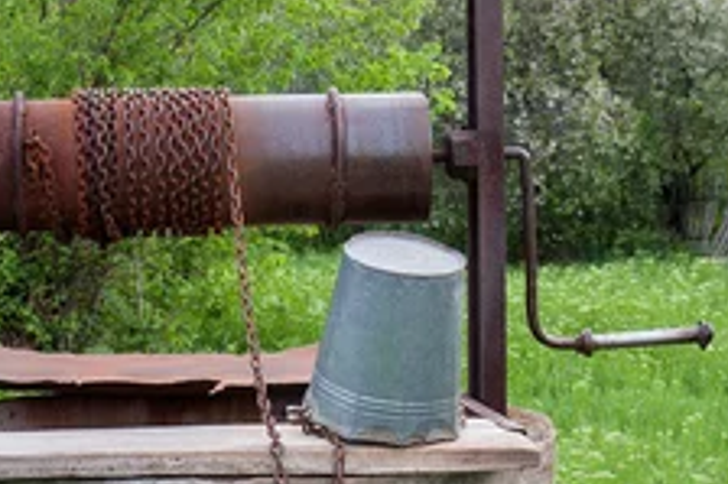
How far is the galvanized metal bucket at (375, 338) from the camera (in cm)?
371.5
